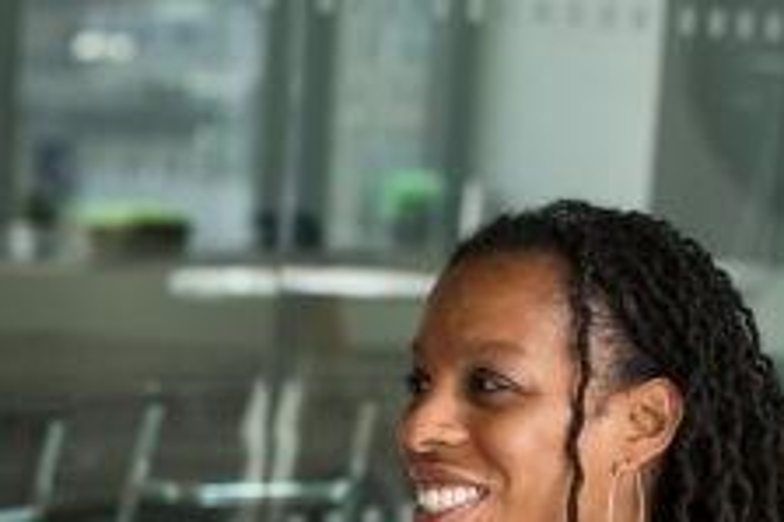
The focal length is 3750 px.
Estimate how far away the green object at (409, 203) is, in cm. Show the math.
Endpoints: (413, 166), (412, 249)
Physical span: about 13.5 cm
Apparent span = sqrt((413 - 412)^2 + (249 - 166)^2) = 83 px
Distance from the camera = focal length * physical span / apparent span = 3750 * 13.5 / 83 = 609.9 cm
